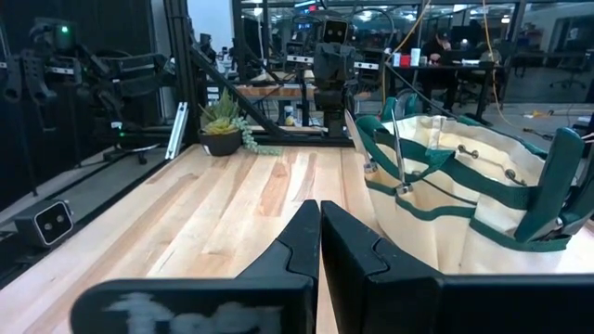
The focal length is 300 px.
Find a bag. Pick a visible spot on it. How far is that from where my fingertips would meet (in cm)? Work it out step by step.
Where the fingertips would meet: pixel (324, 216), depth ~ 10.9 cm
Bag: pixel (473, 221), depth ~ 25.1 cm
Ahead = object depth - fingertip depth = 25.1 - 10.9 = 14.2 cm
Right of the fingertips ~ 13.8 cm
Down from the fingertips ~ 2.9 cm
Distance = sqrt(ahead**2 + right**2 + down**2) = sqrt(14.2**2 + 13.8**2 + 2.9**2) = 20.0 cm
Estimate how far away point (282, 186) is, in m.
0.541
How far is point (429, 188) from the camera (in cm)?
27.8
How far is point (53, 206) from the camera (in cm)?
38.2
